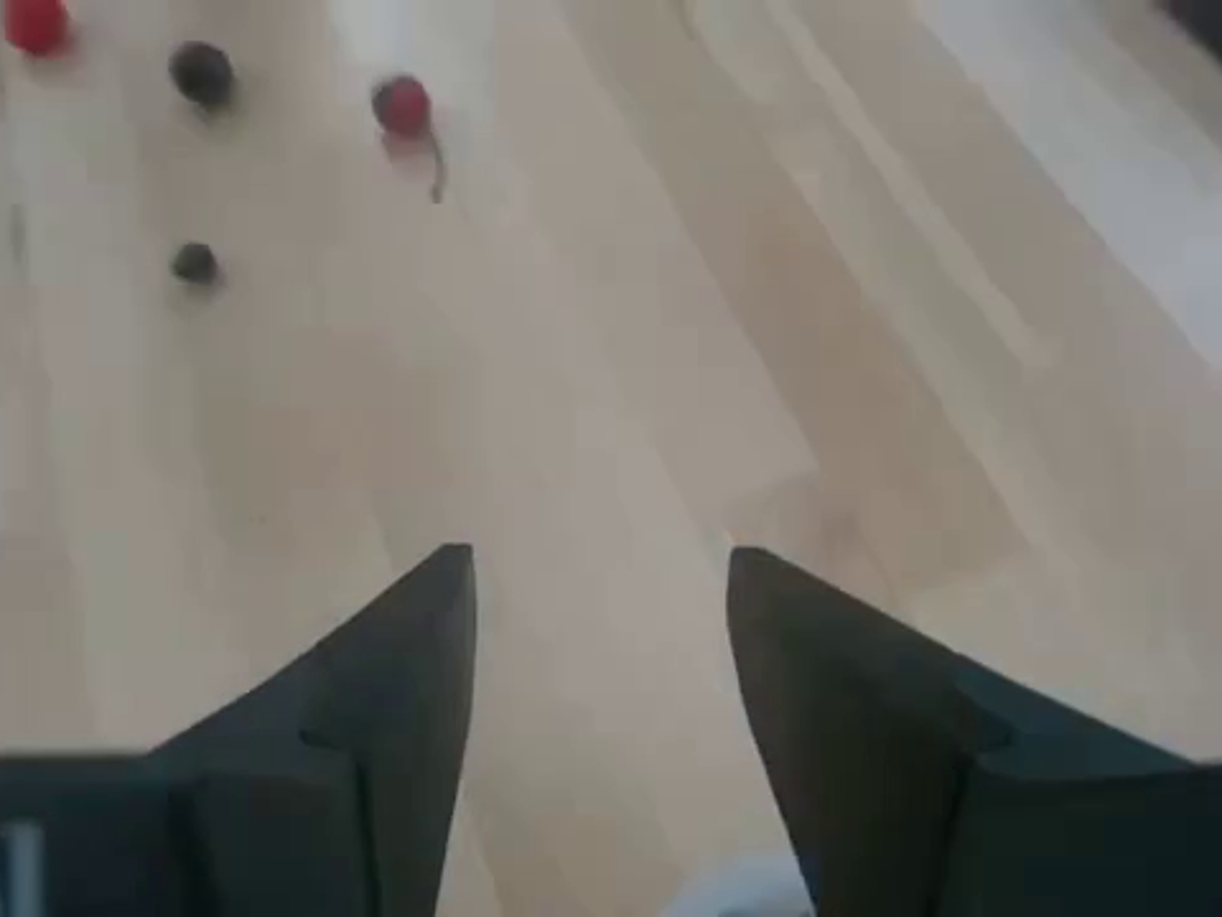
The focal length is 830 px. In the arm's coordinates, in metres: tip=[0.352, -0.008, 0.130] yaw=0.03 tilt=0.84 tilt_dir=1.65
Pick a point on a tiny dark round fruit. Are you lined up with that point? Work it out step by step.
Tiny dark round fruit: at (204, 72)
Going straight down, the gripper lands at: (596, 753)
Offset right in the picture: about -0.150 m
Offset up in the picture: about 0.257 m
Picture right, in the arm's axes = (cos(yaw), sin(yaw)) = (cos(0.03), sin(0.03)) = (1.000, 0.030)
Picture up, in the arm's axes = (-sin(yaw), cos(yaw)) = (-0.030, 1.000)
Move = offset right * picture right + offset up * picture up = -0.150 * (1.000, 0.030) + 0.257 * (-0.030, 1.000) = (-0.158, 0.253) m
Goal = tip + move = (0.352, -0.008) + (-0.158, 0.253) = (0.194, 0.245) m
Distance to move = sqrt((-0.158)^2 + 0.253^2) = 0.298 m
Lined up (within 0.02 m)? 0.298 >= 0.02, so no
